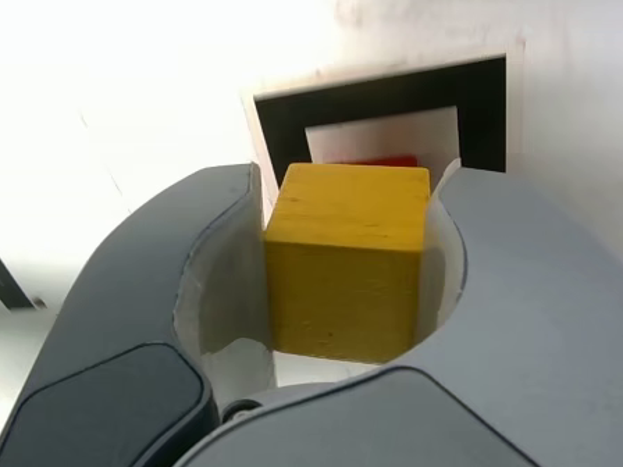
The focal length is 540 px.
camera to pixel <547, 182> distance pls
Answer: 237 mm
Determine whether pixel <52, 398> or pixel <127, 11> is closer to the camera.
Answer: Pixel <52, 398>
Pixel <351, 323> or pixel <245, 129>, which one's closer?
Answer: Pixel <351, 323>
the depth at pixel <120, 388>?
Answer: 69 mm
